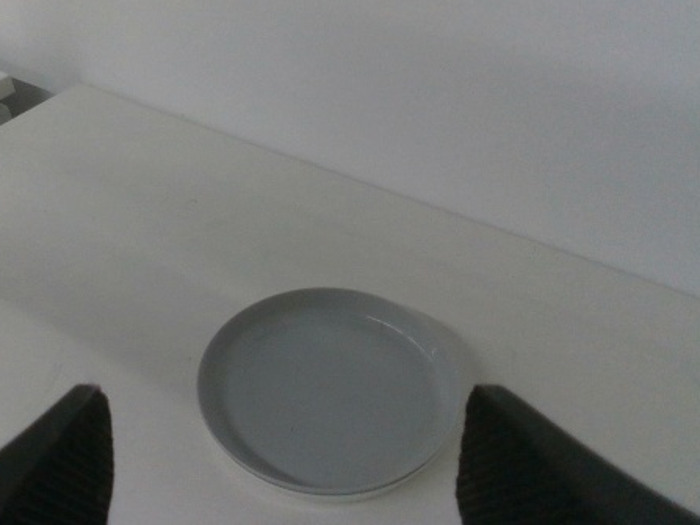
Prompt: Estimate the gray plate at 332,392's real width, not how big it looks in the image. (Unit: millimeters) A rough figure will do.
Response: Looks like 182mm.

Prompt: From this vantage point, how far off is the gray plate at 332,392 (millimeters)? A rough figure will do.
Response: Around 510mm.

